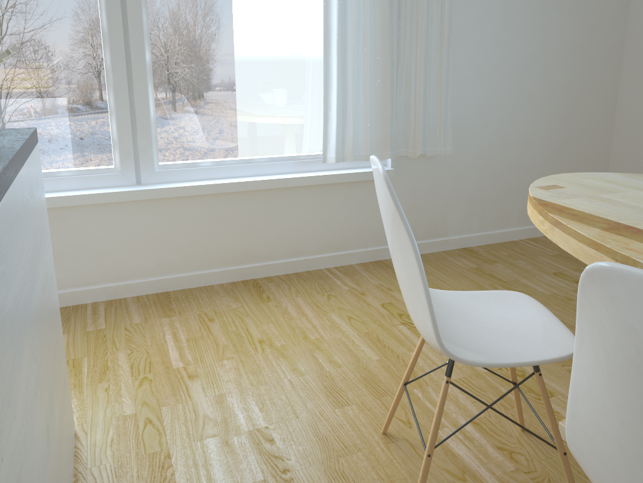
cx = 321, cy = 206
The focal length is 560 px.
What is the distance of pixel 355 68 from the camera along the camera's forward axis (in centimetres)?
282

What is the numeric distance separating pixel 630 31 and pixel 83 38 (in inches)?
128

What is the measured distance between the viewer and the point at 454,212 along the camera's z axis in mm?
3402

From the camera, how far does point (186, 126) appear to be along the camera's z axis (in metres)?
2.77

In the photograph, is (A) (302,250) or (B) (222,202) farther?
(A) (302,250)

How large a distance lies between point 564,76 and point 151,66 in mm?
2480

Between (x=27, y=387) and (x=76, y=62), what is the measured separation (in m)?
1.94

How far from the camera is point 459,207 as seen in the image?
3.41 meters

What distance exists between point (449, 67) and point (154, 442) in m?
2.36

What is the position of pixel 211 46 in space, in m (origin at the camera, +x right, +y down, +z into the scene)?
(-0.54, -0.78, 2.73)

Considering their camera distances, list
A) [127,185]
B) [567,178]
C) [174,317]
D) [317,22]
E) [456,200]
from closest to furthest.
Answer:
1. [567,178]
2. [174,317]
3. [127,185]
4. [317,22]
5. [456,200]

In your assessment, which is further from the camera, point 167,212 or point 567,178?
point 167,212

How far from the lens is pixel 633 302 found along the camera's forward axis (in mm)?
618

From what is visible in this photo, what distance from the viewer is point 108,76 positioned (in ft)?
8.43

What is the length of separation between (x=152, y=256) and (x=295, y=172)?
859 millimetres

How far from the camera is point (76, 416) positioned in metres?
1.82

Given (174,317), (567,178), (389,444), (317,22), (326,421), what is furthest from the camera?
(317,22)

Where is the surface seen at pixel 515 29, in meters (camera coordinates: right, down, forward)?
(1.14, -1.04, 3.27)

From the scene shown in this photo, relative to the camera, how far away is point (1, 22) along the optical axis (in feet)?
7.80

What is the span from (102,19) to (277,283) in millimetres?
1515

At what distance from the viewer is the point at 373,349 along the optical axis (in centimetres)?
225

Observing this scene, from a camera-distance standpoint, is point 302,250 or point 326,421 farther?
point 302,250

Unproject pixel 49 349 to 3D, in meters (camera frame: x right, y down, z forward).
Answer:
(-0.64, 0.34, 1.31)
